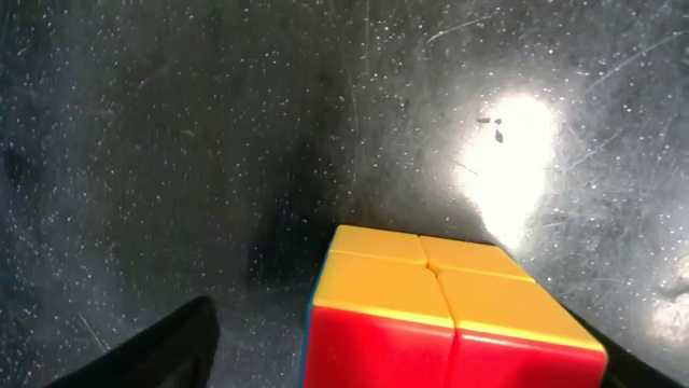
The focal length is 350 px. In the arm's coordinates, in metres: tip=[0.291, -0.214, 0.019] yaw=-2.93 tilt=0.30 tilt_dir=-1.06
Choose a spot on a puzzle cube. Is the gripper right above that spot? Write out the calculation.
Puzzle cube: at (432, 286)
Going straight down, the gripper lands at: (343, 305)
Error right in the picture ≈ 0.021 m
Error up in the picture ≈ 0.016 m
Picture right, in the arm's axes = (cos(yaw), sin(yaw)) = (cos(-2.93), sin(-2.93)) = (-0.978, -0.210)
Picture up, in the arm's axes = (-sin(yaw), cos(yaw)) = (0.210, -0.978)
Move = error right × picture right + error up × picture up = 0.021 × (-0.978, -0.210) + 0.016 × (0.210, -0.978) = (-0.017, -0.020) m
Goal = tip + move = (0.291, -0.214) + (-0.017, -0.020) = (0.274, -0.234) m
Length of the move = √((-0.017)² + (-0.020)²) = 0.026 m
Lined up (within 0.02 m)? 0.026 ≥ 0.02, so no
